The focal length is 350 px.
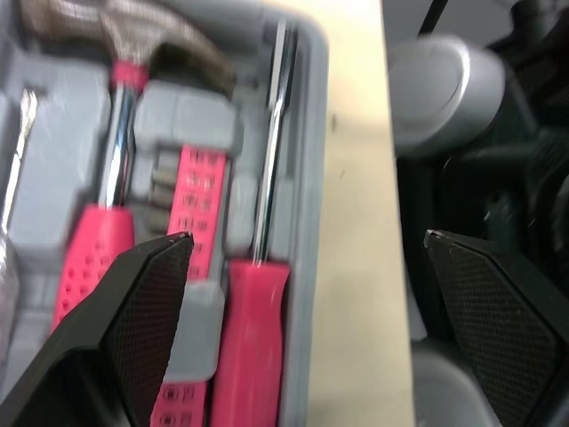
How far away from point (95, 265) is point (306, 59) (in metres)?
0.113

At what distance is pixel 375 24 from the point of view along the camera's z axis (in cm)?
17.2

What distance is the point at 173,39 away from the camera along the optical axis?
0.437ft

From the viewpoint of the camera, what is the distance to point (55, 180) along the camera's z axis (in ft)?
0.386

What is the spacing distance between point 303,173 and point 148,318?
0.087m

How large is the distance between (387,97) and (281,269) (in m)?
0.098

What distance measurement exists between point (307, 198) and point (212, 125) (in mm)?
46

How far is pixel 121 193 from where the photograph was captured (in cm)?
12.4

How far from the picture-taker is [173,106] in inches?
5.18

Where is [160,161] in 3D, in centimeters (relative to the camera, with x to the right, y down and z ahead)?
(-4.5, -1.9, 12.8)

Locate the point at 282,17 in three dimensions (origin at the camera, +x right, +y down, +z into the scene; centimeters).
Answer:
(0.0, -8.1, 14.2)

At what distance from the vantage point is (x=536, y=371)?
6.1cm

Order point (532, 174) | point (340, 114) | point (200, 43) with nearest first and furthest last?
point (200, 43), point (340, 114), point (532, 174)

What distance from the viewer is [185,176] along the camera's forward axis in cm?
12.9

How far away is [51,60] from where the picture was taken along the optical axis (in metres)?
0.125

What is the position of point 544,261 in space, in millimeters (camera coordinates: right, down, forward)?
(147, 27, 193)

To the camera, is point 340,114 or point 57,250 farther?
point 340,114

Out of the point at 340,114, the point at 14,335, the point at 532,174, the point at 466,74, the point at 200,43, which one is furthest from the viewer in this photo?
the point at 466,74

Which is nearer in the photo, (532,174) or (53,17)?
(53,17)

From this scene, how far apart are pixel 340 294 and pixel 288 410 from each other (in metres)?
0.048

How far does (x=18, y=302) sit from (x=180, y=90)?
9.1cm

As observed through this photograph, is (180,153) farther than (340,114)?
No

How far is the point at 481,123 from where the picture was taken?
262 millimetres
